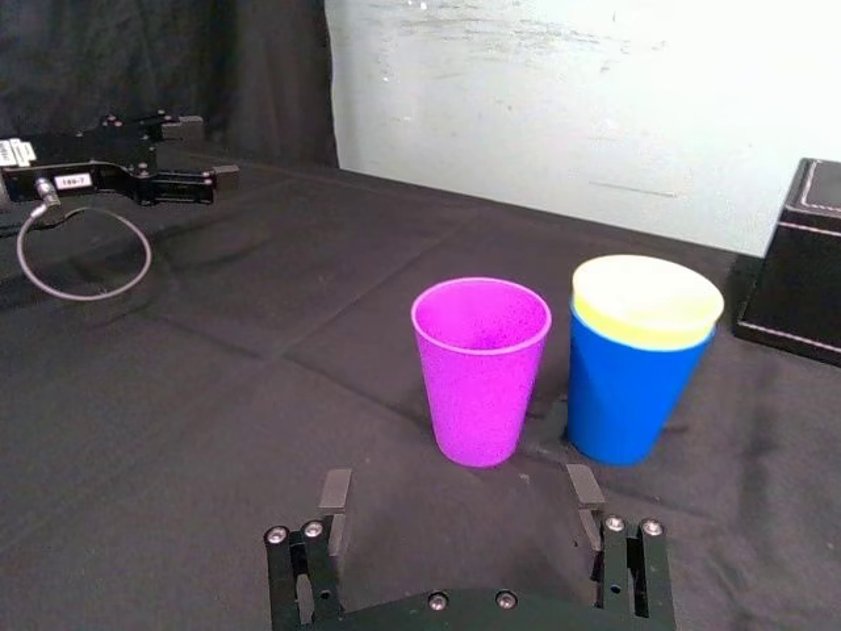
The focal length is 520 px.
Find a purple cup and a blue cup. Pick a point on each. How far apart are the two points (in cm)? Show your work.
Purple cup: pixel (480, 327), depth ≈ 27.6 cm
Blue cup: pixel (626, 388), depth ≈ 23.0 cm
Difference in the image plane ≈ 6.6 cm
Depth difference = 27.6 − 23.0 = 4.6 cm
Straight-line distance = √(difference in the image plane² + depth difference²) = √(6.6² + 4.6²) = 8.0 cm
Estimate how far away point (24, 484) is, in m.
0.261
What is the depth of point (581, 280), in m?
0.239
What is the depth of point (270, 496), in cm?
25.3
